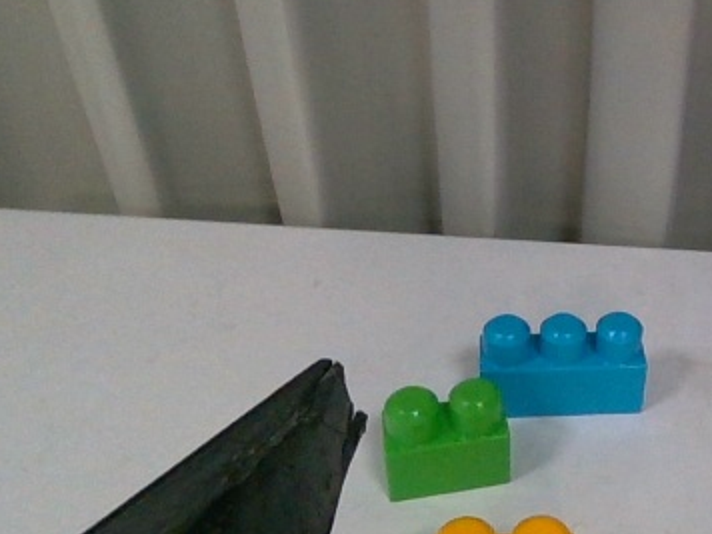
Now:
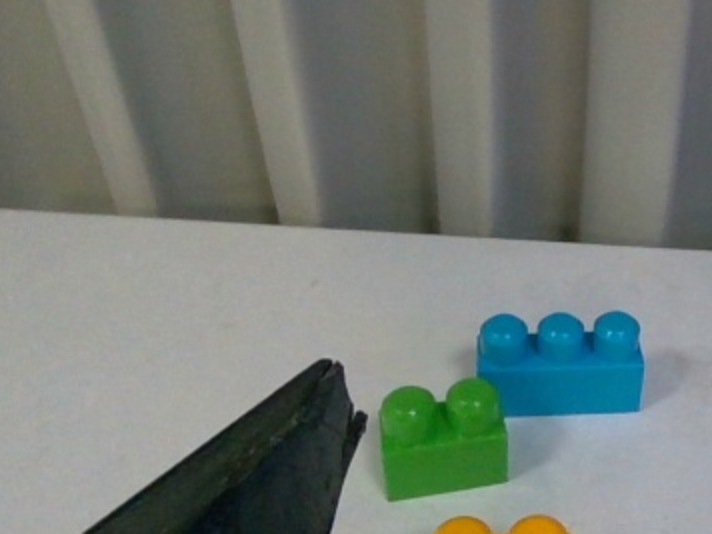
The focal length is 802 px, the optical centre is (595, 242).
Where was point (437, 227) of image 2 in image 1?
[439, 227]
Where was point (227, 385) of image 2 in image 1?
[229, 385]
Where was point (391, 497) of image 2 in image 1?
[393, 497]
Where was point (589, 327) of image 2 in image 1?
[591, 327]
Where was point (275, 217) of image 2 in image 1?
[277, 217]
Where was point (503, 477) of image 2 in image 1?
[505, 477]
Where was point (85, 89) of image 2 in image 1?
[87, 89]
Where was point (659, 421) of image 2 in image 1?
[662, 421]
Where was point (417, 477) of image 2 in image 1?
[419, 477]
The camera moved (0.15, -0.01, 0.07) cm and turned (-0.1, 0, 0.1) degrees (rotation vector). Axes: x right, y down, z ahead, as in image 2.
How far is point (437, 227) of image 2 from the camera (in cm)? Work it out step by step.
Match in image 1: (439, 227)
Lens distortion: small
With the camera's turn undone = (439, 227) rotated by (0.1, 0, -0.1) degrees = (439, 226)
Disparity in x = 439 - 437 = 2 px, too small to triangulate
Estimated depth: about 74.4 cm
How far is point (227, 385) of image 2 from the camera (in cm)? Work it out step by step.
Match in image 1: (229, 385)
Lens distortion: small
With the camera's turn undone = (229, 385) rotated by (0.1, 0, -0.1) degrees = (229, 384)
Disparity in x = 229 - 227 = 2 px, too small to triangulate
Estimated depth: about 50.0 cm
